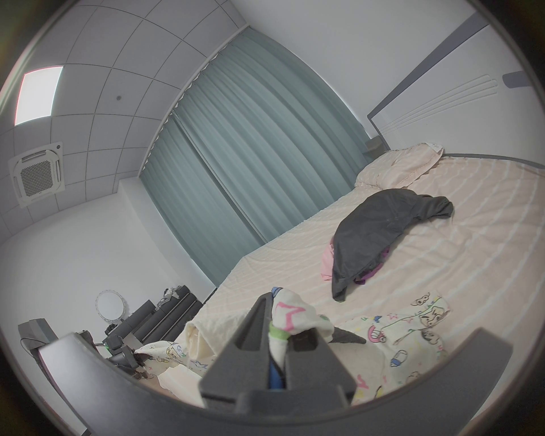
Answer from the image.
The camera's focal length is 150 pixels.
Question: What's the distance from my viewpoint to pixel x=193, y=212? Reply in plain English.
Answer: Pixel x=193, y=212 lies at roughly 2.15 meters from the camera.

Question: Is it the case that pixel x=352, y=143 lies farther from the camera than pixel x=181, y=189? Answer yes or no.
Answer: no

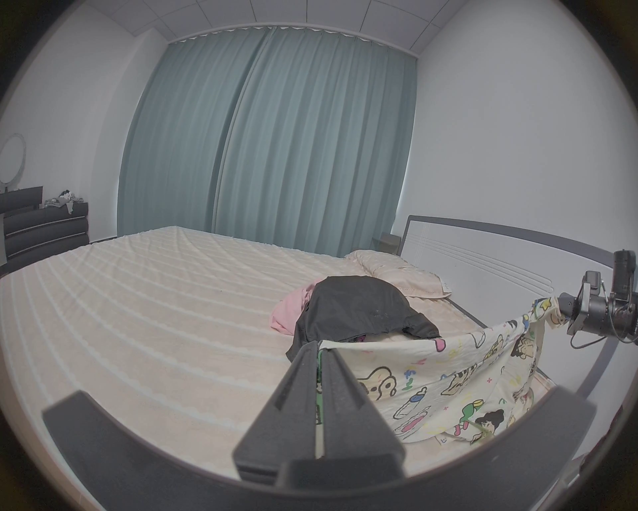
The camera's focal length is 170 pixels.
Question: What's the distance from my viewpoint to pixel x=207, y=301? Reply in plain English.
Answer: Pixel x=207, y=301 lies at roughly 0.44 meters from the camera.

Question: Is it the case that pixel x=282, y=150 lies farther from the camera than pixel x=459, y=313? Answer yes or no.
Answer: yes

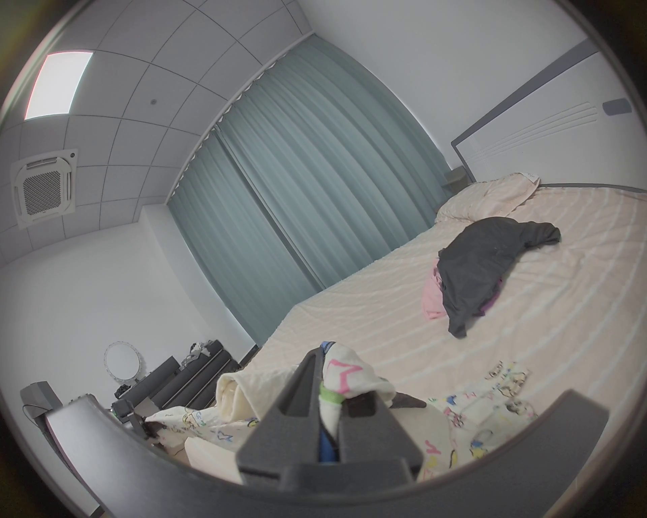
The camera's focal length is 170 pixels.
Question: What's the distance from my viewpoint to pixel x=210, y=349? Reply in plain English.
Answer: Pixel x=210, y=349 lies at roughly 1.92 meters from the camera.

Question: Is it the case that pixel x=299, y=324 lies farther from the camera than pixel x=275, y=131? Answer yes or no.
Answer: no

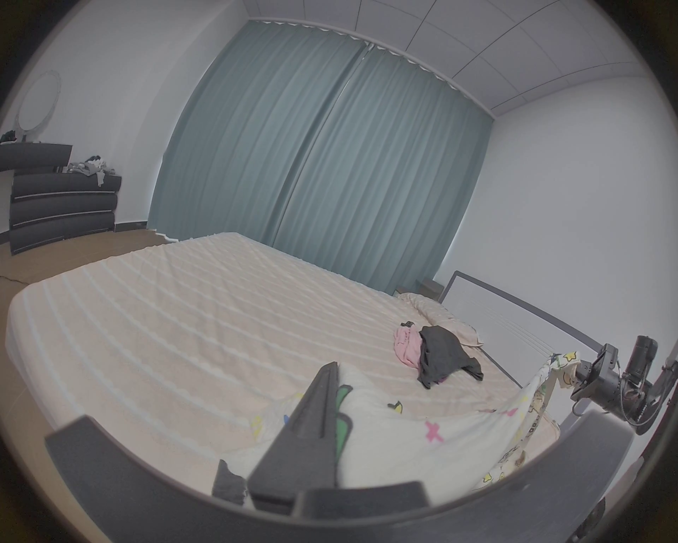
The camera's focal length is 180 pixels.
Question: What's the distance from my viewpoint to pixel x=341, y=238? Reply in plain English.
Answer: Pixel x=341, y=238 lies at roughly 1.68 meters from the camera.

Question: Is it the case that pixel x=303, y=366 lies farther from the camera than pixel x=351, y=312? Answer yes or no.
Answer: no

